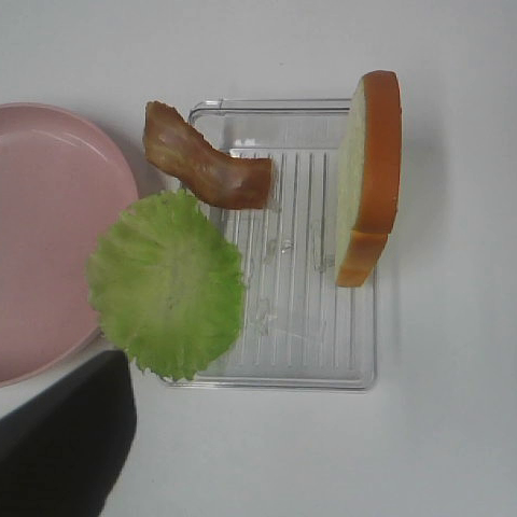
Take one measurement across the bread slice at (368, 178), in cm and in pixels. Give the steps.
Physical span ≈ 12.6 cm
Opposite edges: (365, 279), (372, 72)
Span in pixels = sqrt((372 - 365)^2 + (279 - 72)^2) = 207 px
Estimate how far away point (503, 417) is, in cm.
35.0
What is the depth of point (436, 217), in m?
0.391
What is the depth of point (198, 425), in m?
0.360
